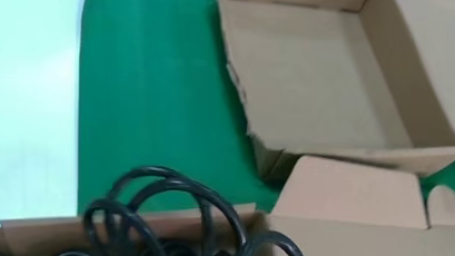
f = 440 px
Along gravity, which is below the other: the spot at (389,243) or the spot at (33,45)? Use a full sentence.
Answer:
Of the spot at (389,243) and the spot at (33,45), the spot at (33,45) is lower.
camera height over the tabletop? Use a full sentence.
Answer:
The camera is 33.3 cm above the tabletop.
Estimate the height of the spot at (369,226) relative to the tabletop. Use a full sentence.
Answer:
The spot at (369,226) is 2.8 cm above the tabletop.
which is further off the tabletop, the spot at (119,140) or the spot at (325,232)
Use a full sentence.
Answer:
Of the spot at (119,140) and the spot at (325,232), the spot at (325,232) is higher.
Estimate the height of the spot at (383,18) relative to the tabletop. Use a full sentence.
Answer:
The spot at (383,18) is 2.8 cm above the tabletop.
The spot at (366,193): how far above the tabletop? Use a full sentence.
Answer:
Relative to the tabletop, the height of the spot at (366,193) is 4.0 cm.
